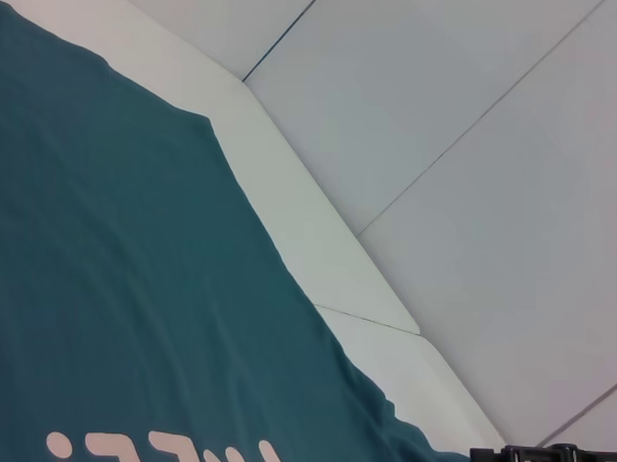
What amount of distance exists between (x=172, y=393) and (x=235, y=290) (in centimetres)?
16.9

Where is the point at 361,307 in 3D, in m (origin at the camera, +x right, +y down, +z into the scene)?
(0.062, 0.090, 0.787)

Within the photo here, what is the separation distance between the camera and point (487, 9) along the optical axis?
95.8 cm

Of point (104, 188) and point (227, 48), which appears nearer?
point (104, 188)

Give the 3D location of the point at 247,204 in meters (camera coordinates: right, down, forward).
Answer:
(-0.067, -0.029, 0.724)

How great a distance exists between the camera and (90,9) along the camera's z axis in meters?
0.814

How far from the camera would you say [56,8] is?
28.52 inches

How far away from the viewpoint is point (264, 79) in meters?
1.171

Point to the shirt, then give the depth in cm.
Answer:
[118, 287], 42.7 cm

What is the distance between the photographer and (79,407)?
327 millimetres

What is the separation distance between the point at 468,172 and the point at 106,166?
55.3 centimetres

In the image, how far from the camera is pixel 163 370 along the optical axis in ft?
1.313

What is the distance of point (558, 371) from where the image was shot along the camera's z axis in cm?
82.9

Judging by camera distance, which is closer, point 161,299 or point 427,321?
point 161,299

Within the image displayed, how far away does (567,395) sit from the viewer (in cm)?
81.9

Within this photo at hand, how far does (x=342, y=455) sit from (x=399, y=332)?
35.7 cm

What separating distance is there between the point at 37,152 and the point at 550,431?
0.667 metres

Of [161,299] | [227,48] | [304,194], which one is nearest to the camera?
[161,299]
